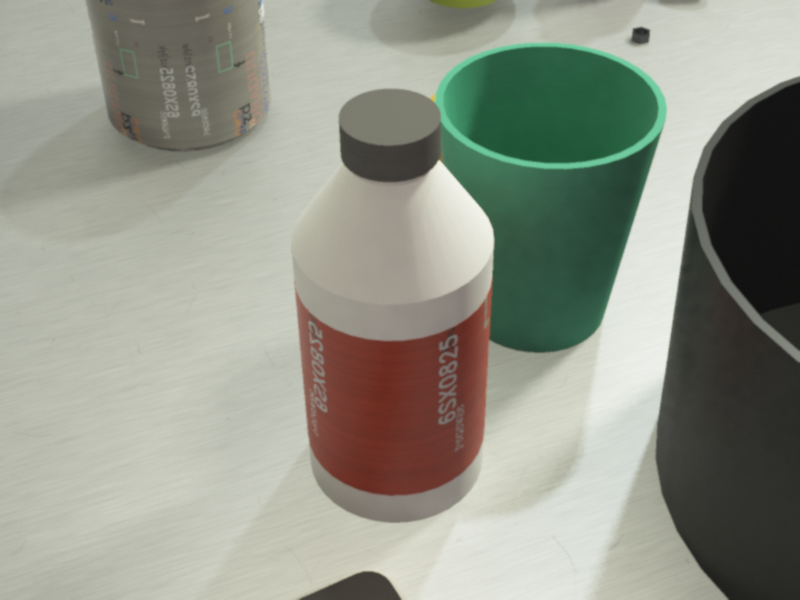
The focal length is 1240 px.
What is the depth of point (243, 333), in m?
0.512
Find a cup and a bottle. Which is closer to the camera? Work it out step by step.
Cup: pixel (551, 204), depth ≈ 43.8 cm
Bottle: pixel (393, 316), depth ≈ 37.2 cm
Comparison: 37.2 < 43.8
Closer to the camera: bottle
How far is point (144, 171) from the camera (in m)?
0.597
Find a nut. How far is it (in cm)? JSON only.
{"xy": [640, 35], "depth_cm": 67.8}
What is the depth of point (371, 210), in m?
0.366
